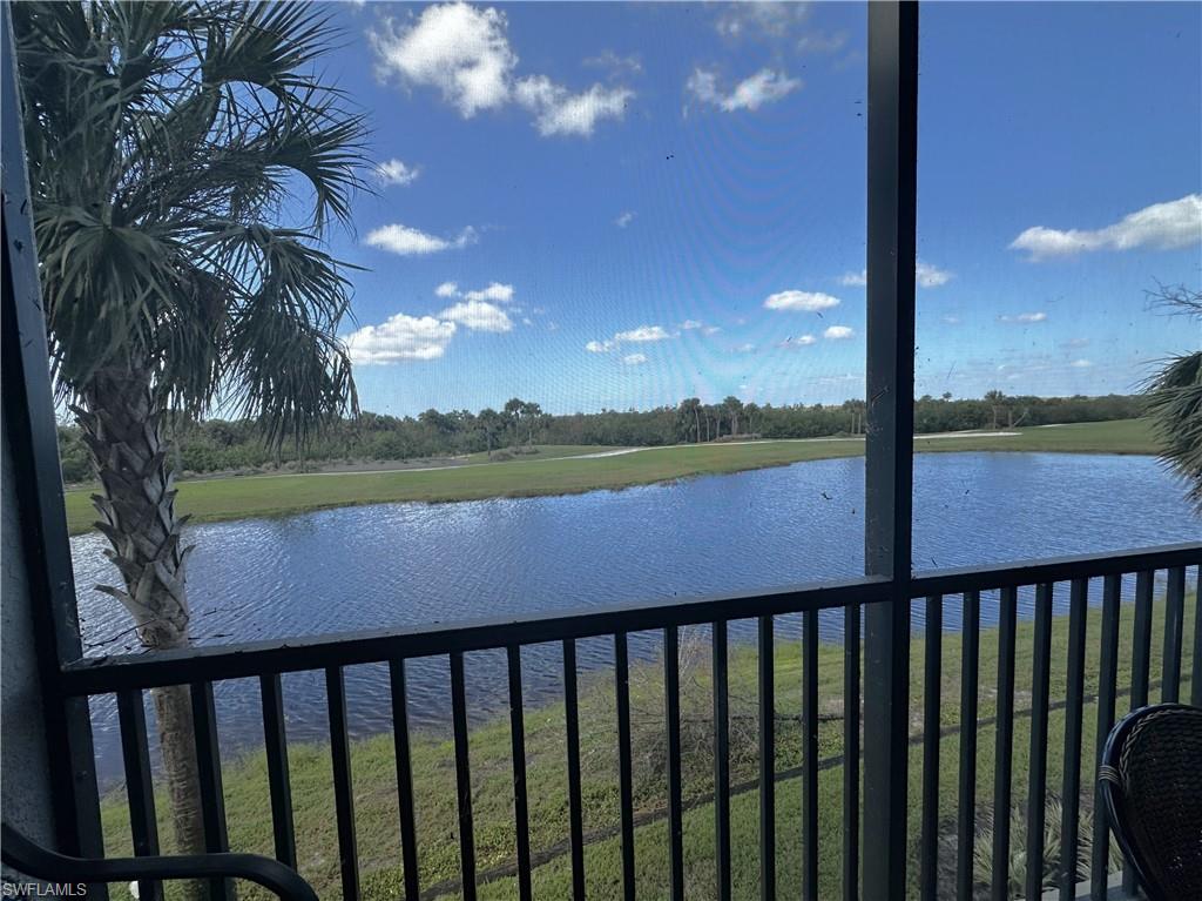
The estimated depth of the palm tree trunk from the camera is 12.5 feet.
